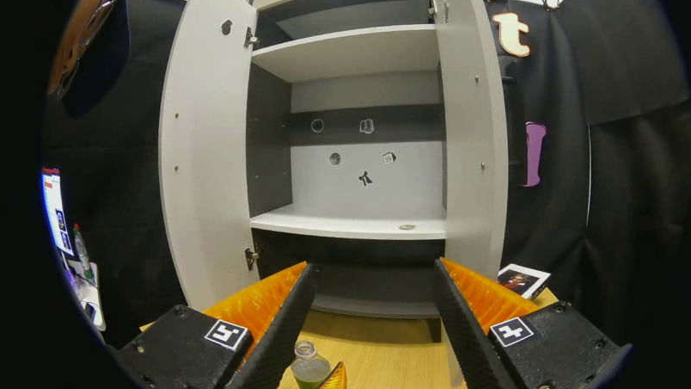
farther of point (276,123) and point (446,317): Point (276,123)
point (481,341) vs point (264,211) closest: Point (481,341)
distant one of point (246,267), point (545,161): Point (545,161)
